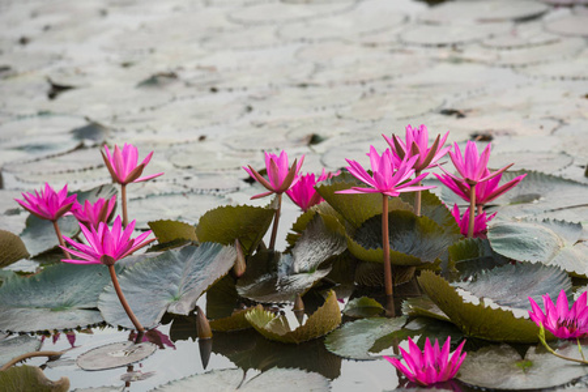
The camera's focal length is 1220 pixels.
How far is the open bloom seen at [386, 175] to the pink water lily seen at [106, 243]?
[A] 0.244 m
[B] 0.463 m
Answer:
B
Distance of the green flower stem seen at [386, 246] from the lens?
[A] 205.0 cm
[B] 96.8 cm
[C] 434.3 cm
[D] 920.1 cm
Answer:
A
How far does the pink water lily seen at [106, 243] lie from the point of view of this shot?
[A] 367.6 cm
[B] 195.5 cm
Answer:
B
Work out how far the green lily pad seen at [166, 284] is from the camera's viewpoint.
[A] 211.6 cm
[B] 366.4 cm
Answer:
A
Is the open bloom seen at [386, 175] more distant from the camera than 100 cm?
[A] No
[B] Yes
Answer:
B
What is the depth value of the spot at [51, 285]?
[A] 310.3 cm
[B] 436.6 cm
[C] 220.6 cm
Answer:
C
